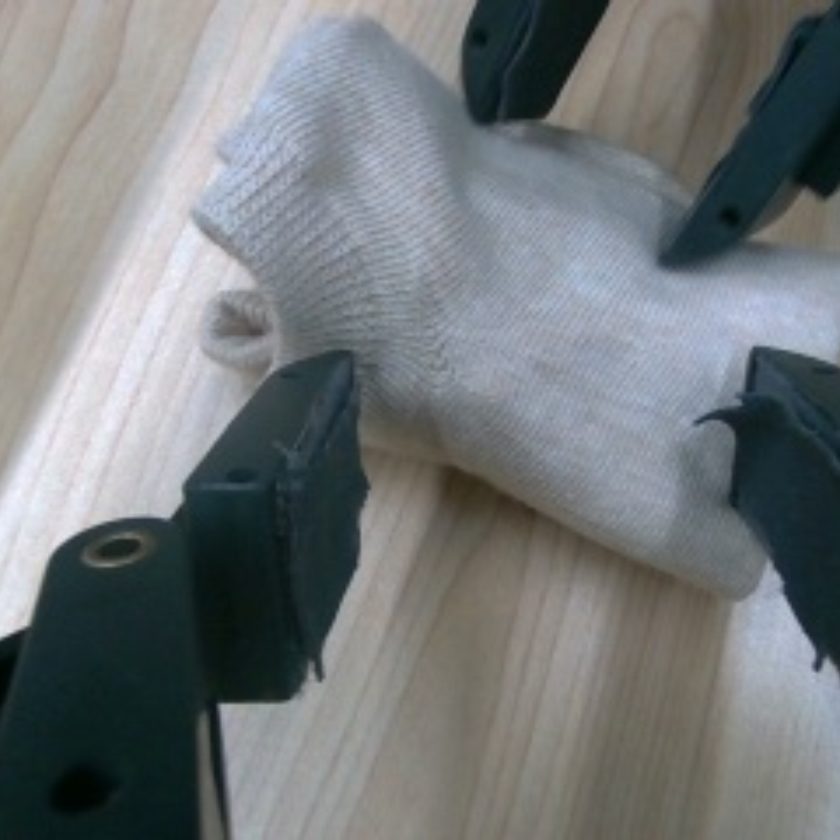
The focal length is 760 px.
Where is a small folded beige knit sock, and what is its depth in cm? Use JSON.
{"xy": [526, 330], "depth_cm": 9.0}
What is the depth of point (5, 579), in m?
0.122
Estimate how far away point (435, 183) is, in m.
0.088
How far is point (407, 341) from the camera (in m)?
0.089
